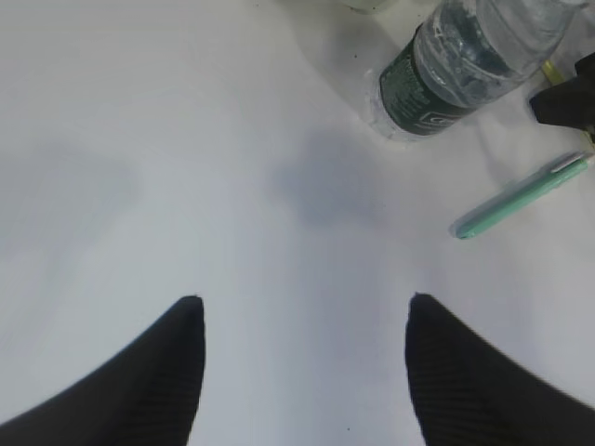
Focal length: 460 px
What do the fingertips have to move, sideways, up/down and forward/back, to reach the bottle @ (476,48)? 8.3 cm to the right; 6.5 cm up; 13.4 cm forward
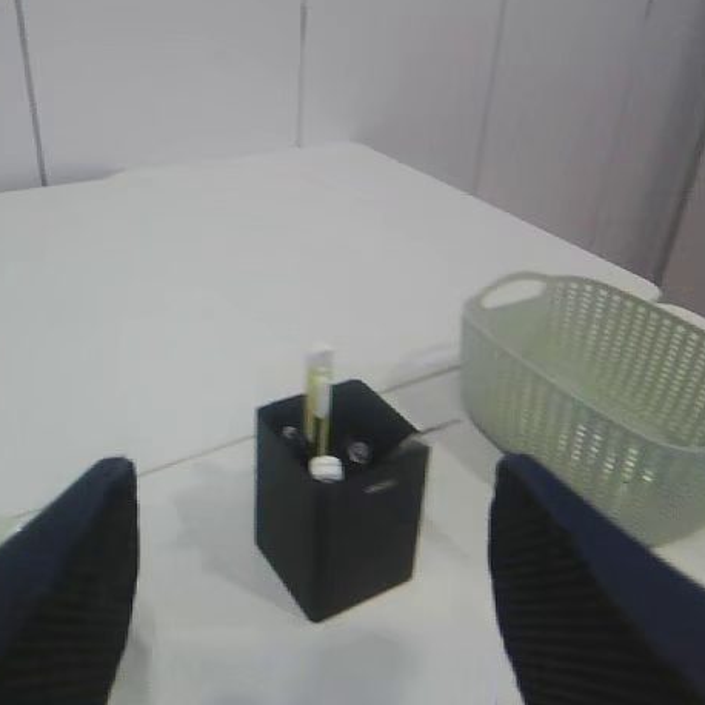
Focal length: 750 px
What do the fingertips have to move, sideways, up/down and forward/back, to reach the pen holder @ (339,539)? 1.6 cm to the right; 18.5 cm down; 23.1 cm forward
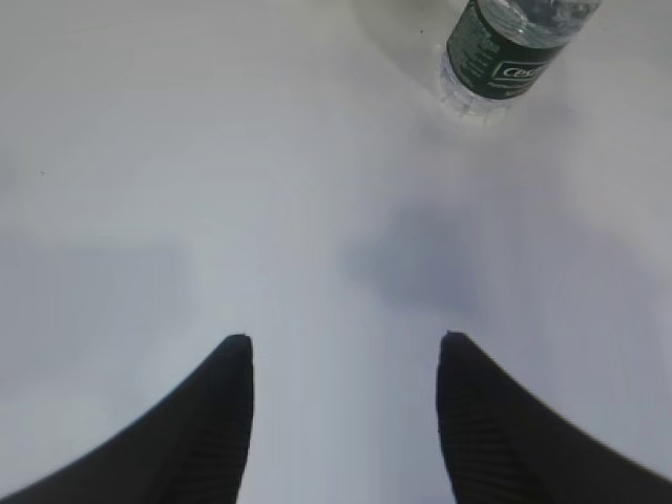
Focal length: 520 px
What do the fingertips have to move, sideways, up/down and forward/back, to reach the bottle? 8.5 cm to the right; 7.0 cm up; 19.1 cm forward
